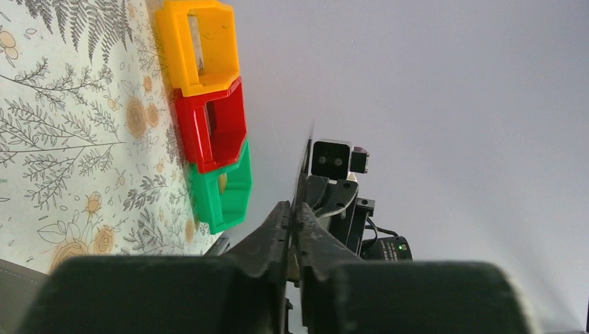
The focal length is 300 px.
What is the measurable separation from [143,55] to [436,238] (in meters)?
0.75

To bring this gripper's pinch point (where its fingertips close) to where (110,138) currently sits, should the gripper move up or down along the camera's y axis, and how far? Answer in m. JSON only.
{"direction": "up", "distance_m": 0.049}

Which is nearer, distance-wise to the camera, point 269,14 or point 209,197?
point 209,197

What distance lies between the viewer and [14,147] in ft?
0.62

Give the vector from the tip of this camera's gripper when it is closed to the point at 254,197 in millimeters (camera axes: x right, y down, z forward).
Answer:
(-103, 50, 610)

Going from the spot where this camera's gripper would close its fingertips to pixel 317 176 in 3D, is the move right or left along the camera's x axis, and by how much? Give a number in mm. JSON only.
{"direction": "right", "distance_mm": 26}

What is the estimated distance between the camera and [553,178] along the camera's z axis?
0.73 m

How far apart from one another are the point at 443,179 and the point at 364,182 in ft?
0.65

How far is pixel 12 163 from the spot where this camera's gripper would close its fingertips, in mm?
181

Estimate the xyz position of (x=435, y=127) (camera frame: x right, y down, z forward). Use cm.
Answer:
(34.4, -10.5, 73.5)

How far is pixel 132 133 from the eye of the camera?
32.7 centimetres

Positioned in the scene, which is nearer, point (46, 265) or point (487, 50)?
point (46, 265)

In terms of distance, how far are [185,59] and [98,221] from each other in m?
0.24

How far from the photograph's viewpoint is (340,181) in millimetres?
293

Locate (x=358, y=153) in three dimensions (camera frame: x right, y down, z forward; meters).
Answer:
(0.067, -0.018, 0.320)

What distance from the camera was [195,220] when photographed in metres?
0.52

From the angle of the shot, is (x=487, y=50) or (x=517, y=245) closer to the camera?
(x=487, y=50)

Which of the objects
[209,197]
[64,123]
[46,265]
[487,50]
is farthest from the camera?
[487,50]

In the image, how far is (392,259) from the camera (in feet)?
1.05

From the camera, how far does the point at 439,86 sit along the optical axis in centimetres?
72.5

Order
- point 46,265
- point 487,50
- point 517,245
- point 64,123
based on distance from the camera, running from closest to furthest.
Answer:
point 46,265, point 64,123, point 487,50, point 517,245

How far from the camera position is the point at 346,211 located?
0.28 meters

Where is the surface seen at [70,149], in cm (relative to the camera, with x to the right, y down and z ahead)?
(-17.9, -1.6, 23.5)

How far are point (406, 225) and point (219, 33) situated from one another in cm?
61.5

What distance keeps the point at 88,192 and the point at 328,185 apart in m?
0.21

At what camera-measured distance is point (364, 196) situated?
2.476 feet

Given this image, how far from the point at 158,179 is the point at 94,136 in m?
0.13
